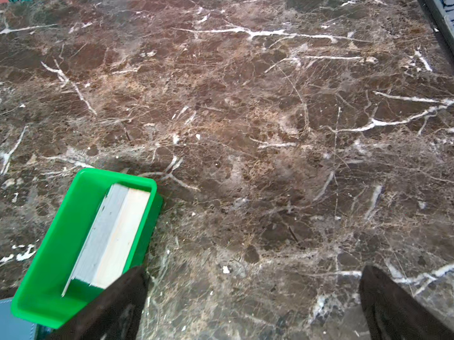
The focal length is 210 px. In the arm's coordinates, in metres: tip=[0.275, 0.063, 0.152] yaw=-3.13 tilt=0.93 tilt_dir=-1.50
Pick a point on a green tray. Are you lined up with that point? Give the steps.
Green tray: pixel (40, 306)
Spot straight below the gripper: (261, 274)
Gap right in the image: about -0.205 m
Gap up in the image: about -0.024 m
Image right, in the arm's axes = (cos(yaw), sin(yaw)) = (cos(-3.13), sin(-3.13)) = (-1.000, -0.012)
Image up, in the arm's axes = (-sin(yaw), cos(yaw)) = (0.012, -1.000)
Move = gap right * image right + gap up * image up = -0.205 * (-1.000, -0.012) + (-0.024) * (0.012, -1.000) = (0.205, 0.026) m
Target = tip + move = (0.275, 0.063) + (0.205, 0.026) = (0.480, 0.089) m
Distance to move = sqrt(0.205^2 + 0.026^2) = 0.207 m
Lined up (within 0.02 m)? 0.207 >= 0.02, so no
